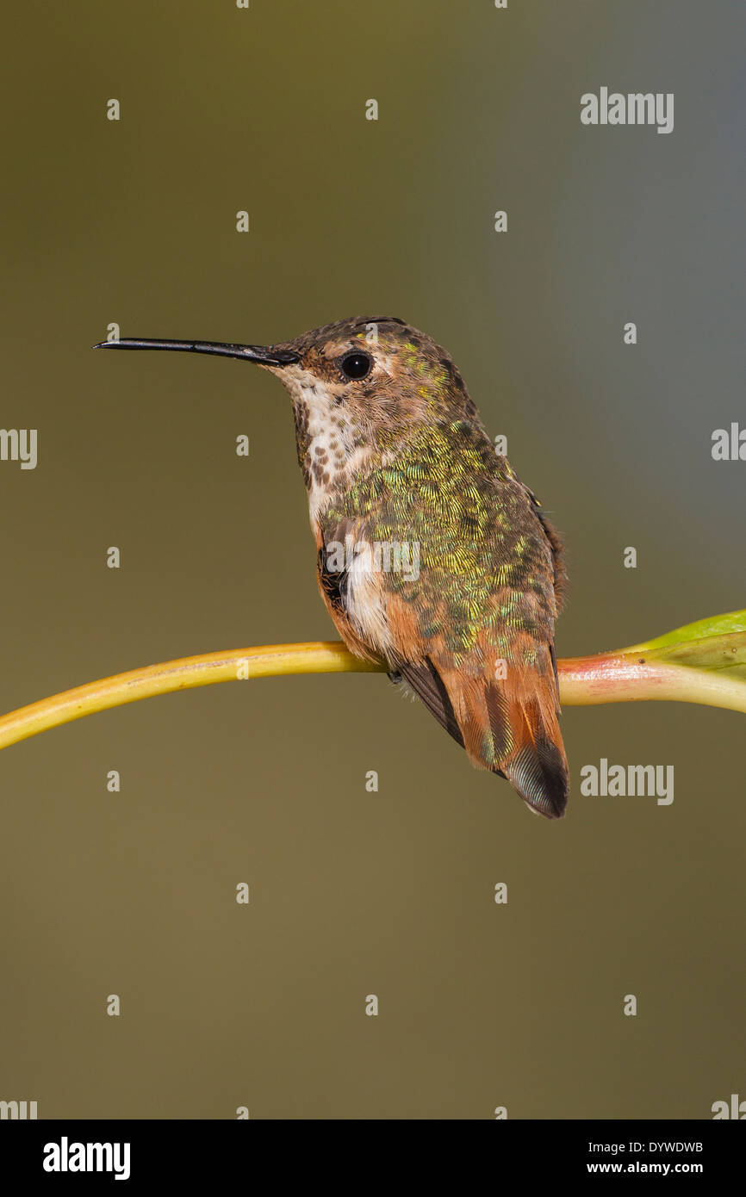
Edge to edge, the hummingbird at (433, 528) spans 0.020 m.
The hummingbird at (433, 528) appears at a camera distance of 0.125 m.
